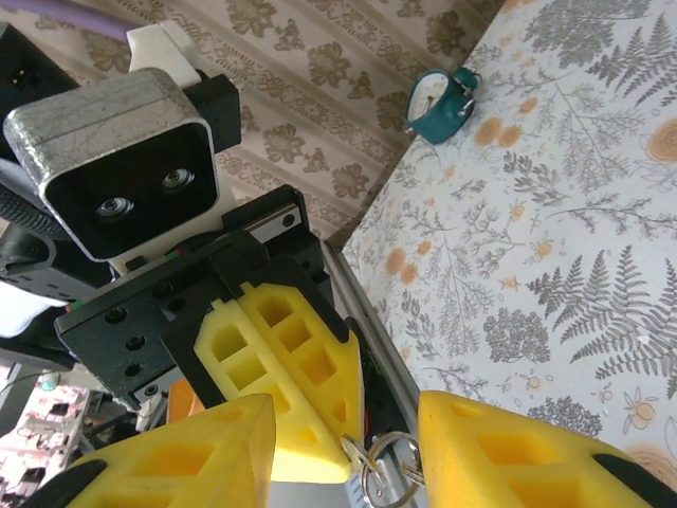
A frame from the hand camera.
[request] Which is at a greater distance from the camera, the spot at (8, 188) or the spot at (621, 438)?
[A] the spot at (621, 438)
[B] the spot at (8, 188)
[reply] [A]
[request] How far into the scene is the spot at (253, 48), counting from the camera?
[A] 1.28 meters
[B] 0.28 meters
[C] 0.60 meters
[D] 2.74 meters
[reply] [C]
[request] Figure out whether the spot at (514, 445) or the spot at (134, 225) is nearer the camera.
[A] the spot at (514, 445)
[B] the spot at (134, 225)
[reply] [A]
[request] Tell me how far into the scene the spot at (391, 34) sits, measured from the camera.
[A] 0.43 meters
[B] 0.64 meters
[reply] [B]
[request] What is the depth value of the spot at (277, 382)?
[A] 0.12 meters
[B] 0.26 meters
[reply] [A]
